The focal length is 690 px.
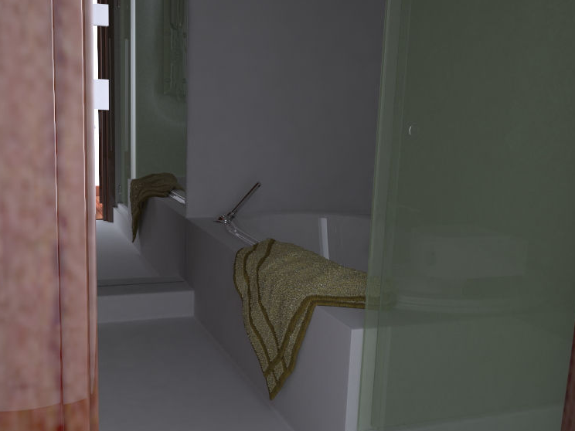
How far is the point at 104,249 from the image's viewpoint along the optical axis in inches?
128

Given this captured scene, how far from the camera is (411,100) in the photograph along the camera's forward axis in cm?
162

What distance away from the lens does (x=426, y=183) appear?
61.5 inches

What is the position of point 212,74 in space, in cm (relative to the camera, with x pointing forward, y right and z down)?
(333, -36, -68)

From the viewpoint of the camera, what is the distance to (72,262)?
0.57 metres

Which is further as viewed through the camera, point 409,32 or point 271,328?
point 271,328

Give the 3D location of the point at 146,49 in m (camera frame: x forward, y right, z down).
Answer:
(3.17, -0.65, -0.76)

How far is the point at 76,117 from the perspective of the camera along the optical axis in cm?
56

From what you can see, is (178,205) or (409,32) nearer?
(409,32)

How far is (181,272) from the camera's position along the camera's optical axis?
341 cm

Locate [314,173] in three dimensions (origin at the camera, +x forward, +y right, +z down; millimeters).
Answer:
(3622, 140, -220)

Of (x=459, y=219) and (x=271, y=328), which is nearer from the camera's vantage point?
(x=459, y=219)

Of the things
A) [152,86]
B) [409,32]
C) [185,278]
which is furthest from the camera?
[185,278]

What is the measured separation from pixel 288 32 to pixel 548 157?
94.9 inches

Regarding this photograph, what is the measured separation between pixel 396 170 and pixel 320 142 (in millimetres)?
1947

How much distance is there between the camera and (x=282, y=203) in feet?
11.7

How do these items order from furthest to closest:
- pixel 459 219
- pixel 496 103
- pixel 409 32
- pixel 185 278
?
pixel 185 278, pixel 409 32, pixel 459 219, pixel 496 103

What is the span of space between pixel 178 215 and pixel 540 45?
92.7 inches

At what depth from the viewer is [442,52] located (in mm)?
1502

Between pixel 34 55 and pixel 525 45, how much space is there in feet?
3.22

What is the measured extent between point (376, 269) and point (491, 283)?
1.41 feet

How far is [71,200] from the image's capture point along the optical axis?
0.56 m

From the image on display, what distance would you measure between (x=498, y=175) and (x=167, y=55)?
7.26ft
